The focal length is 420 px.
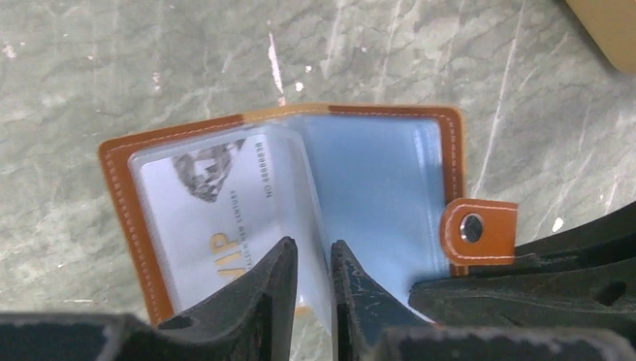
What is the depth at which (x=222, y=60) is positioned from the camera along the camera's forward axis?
6.86 inches

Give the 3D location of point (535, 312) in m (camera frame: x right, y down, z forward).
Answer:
(0.070, 0.043, 0.131)

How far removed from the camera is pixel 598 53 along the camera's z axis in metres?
0.25

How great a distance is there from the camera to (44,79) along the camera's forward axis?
0.502 ft

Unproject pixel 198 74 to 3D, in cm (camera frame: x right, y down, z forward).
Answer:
(-4.8, -4.3, 17.2)

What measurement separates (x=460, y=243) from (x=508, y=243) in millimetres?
22

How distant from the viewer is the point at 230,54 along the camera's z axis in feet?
0.57

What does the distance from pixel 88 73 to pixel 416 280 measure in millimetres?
149

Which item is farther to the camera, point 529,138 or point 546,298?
point 529,138

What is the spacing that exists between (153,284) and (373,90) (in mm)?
133

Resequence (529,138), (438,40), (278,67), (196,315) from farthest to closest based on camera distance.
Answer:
1. (529,138)
2. (438,40)
3. (278,67)
4. (196,315)

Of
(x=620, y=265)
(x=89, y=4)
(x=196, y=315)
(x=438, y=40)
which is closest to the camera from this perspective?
(x=196, y=315)

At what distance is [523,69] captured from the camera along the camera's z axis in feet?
0.77

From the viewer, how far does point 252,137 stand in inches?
7.12

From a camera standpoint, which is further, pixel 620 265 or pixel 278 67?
pixel 278 67

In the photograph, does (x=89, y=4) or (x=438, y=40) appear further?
(x=438, y=40)

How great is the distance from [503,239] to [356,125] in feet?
0.21

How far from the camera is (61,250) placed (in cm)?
16.7

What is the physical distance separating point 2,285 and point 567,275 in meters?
0.20

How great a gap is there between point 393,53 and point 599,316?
0.458 ft

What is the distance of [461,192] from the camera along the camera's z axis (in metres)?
0.14

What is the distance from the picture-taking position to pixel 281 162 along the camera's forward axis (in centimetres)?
18.5

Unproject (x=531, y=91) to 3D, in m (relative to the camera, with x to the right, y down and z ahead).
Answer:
(0.124, -0.051, 0.240)
